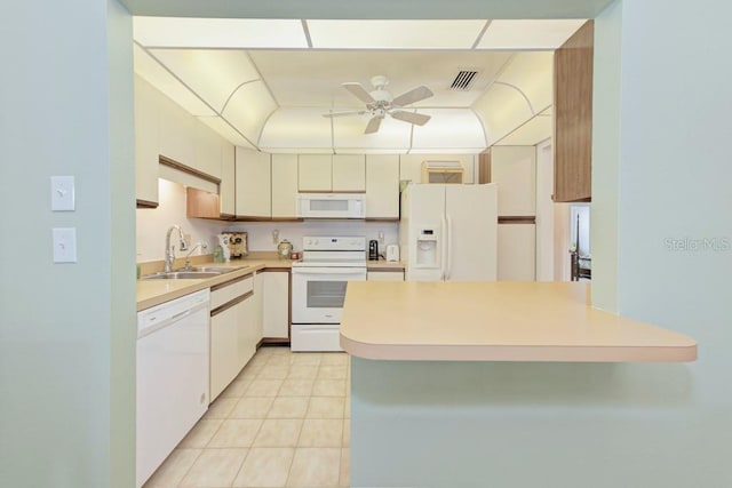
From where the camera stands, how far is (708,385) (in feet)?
3.55

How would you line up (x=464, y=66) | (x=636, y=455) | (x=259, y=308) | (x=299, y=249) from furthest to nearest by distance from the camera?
(x=299, y=249), (x=259, y=308), (x=464, y=66), (x=636, y=455)

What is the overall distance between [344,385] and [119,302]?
6.33ft

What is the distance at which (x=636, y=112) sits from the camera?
3.54ft

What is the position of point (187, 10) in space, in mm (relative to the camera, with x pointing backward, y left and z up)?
(-1207, 619, 807)

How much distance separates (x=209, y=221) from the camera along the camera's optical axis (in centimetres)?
367

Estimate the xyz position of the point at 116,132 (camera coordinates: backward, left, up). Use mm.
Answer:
(-1115, 799, 358)

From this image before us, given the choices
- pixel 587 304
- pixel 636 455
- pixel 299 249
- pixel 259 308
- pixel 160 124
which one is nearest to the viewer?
pixel 636 455

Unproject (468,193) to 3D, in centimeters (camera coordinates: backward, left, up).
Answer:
(-317, -93, 46)

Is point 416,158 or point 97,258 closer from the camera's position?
point 97,258

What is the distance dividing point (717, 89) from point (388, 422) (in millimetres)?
1436

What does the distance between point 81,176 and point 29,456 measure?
91cm

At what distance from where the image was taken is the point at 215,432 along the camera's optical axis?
6.84 ft

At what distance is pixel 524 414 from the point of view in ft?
3.47

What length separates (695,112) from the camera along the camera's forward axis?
108 cm

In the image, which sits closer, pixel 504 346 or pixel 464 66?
pixel 504 346

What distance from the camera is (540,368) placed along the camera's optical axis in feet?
3.45

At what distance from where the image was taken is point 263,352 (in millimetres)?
3469

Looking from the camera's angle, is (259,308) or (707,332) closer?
(707,332)

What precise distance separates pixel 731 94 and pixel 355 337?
4.47 feet

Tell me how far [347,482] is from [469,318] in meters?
1.18

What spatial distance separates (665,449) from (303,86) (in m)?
3.21

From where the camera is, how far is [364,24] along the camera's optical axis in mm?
1796
